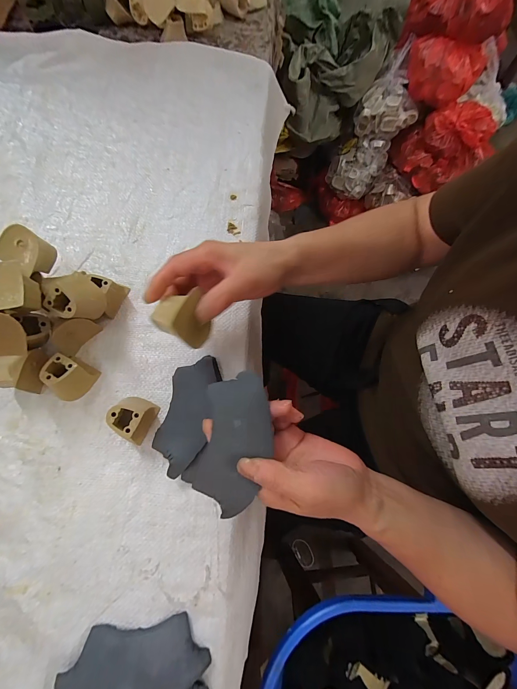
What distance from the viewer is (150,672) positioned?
0.778ft

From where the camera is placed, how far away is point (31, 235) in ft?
0.98

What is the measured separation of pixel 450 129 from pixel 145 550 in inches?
51.19

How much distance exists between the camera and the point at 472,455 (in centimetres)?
21.6

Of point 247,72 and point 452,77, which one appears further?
point 452,77

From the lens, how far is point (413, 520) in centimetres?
23.6

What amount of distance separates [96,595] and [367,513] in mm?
261

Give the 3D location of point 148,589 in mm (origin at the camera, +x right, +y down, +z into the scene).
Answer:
(-103, 230, 264)

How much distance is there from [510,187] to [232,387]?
26.6 cm

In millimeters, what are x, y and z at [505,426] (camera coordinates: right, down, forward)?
(176, 59, 200)

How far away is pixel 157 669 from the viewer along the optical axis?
23.8 cm

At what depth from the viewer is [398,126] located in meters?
0.98

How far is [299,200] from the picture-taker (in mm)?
1239

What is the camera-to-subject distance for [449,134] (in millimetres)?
905

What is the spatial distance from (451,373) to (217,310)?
0.687 ft

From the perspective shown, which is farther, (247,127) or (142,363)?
(247,127)

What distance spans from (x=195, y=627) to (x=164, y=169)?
0.54 m

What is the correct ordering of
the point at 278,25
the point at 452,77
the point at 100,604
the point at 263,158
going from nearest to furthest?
the point at 100,604
the point at 263,158
the point at 278,25
the point at 452,77

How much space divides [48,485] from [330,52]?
4.272ft

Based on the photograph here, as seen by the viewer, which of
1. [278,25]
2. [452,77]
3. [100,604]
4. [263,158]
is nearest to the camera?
[100,604]

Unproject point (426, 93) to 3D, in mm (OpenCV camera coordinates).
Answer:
(533, -798, 895)

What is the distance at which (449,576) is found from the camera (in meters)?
0.23

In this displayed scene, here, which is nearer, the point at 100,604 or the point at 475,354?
the point at 475,354
